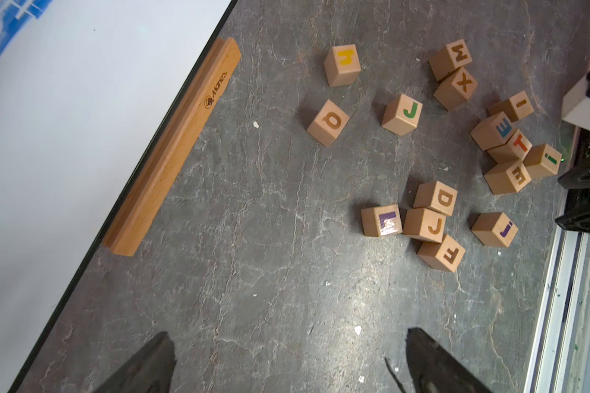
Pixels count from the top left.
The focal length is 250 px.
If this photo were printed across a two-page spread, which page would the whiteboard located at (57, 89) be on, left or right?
Left
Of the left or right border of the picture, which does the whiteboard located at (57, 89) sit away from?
Right
